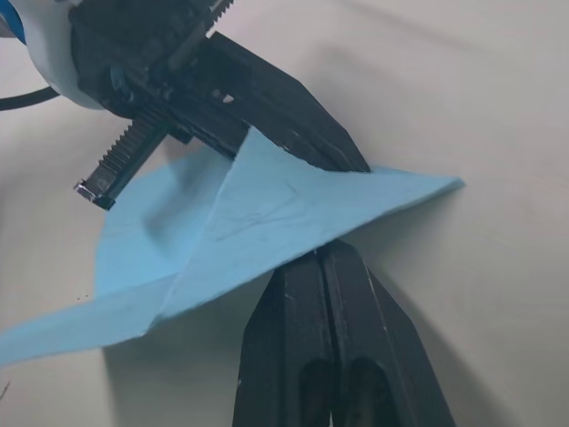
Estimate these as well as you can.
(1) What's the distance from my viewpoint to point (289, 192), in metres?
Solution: 0.109
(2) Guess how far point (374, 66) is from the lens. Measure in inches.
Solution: 5.8
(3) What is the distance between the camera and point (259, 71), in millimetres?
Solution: 124
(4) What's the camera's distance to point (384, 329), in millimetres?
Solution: 62
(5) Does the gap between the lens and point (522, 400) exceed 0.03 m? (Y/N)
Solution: Y.
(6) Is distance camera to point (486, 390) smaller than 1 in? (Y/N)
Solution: N.
